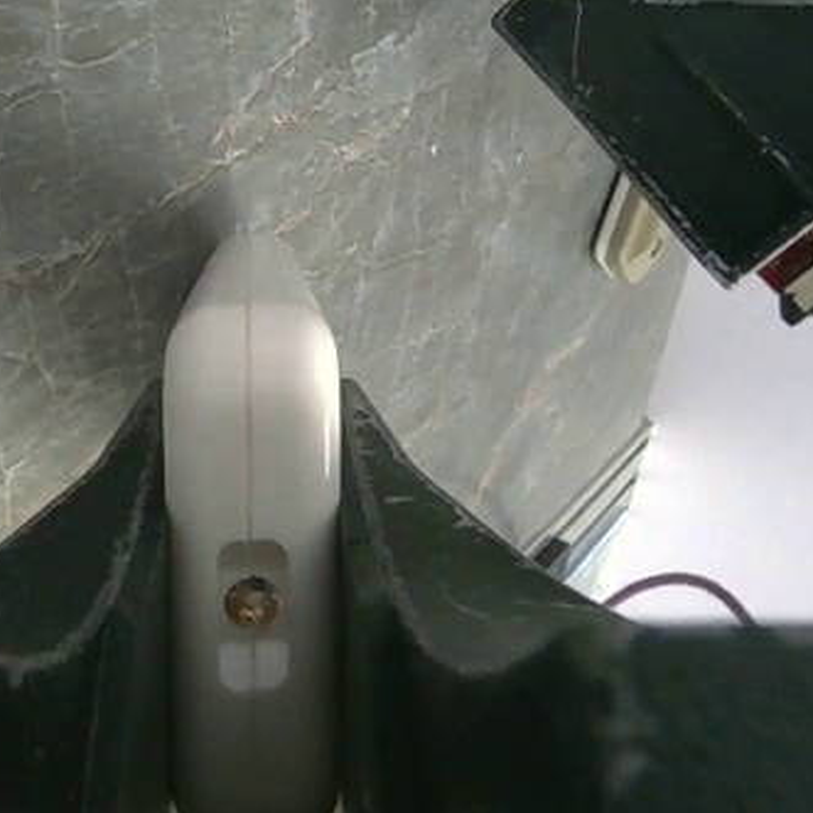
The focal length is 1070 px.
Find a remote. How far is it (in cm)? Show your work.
Position in the image: (254, 517)
Edge pixels: (173, 537), (335, 537)
Size in pixels = 335 - 173 = 162 px
True size ≈ 1.5 cm
Depth = focal length * true size / size in pixels = 1070 * 1.5 / 162 = 9.9 cm
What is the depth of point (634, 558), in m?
0.809
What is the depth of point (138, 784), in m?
0.090
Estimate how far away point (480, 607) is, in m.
0.076
